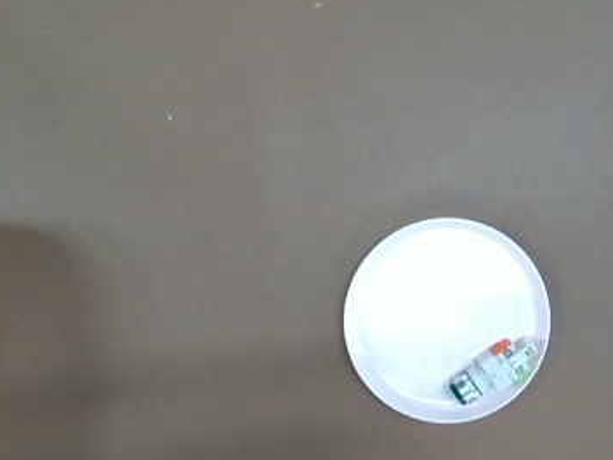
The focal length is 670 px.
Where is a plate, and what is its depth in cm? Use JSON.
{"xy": [447, 287], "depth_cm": 61.1}
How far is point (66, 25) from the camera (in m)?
0.608
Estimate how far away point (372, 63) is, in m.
0.602
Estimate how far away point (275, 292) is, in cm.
62.2
